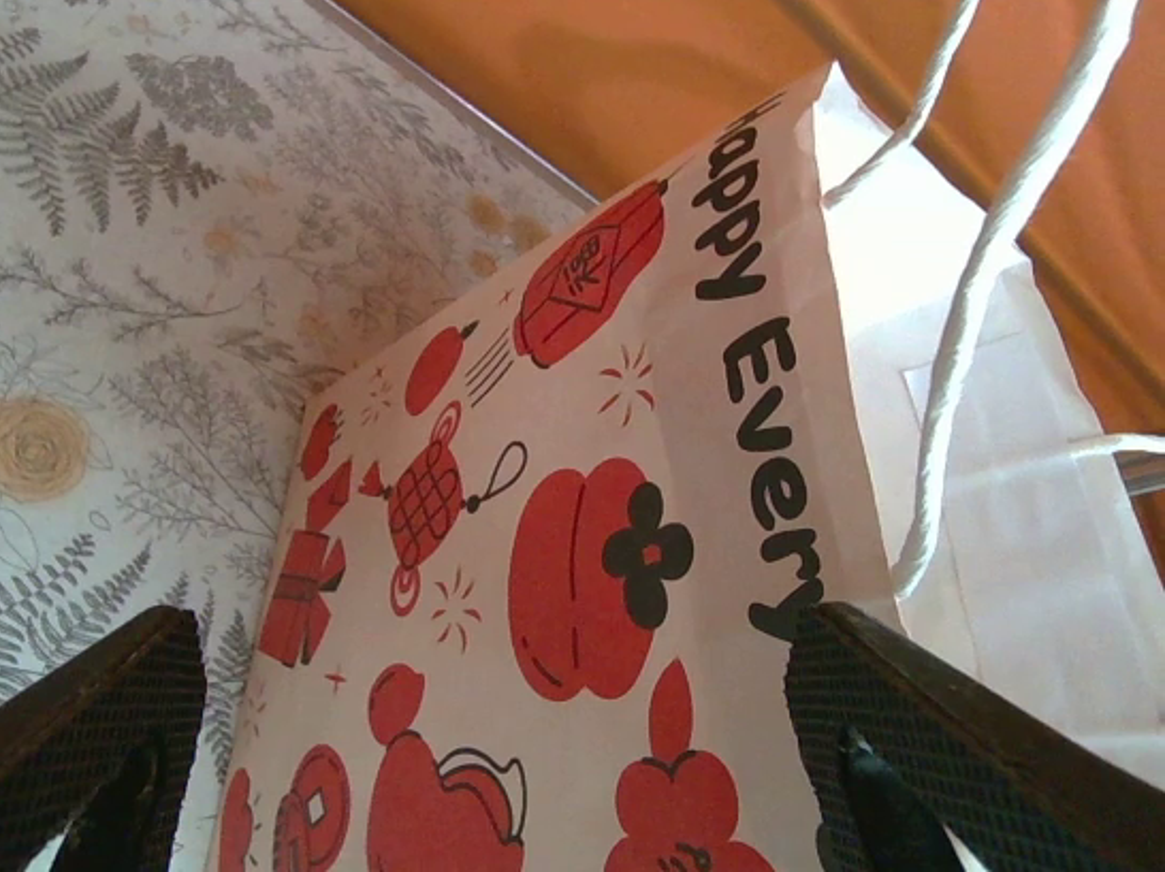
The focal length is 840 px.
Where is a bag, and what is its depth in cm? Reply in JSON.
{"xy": [570, 514], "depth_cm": 20.1}
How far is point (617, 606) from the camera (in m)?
0.18
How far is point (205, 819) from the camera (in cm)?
29.2
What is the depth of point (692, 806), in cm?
15.3
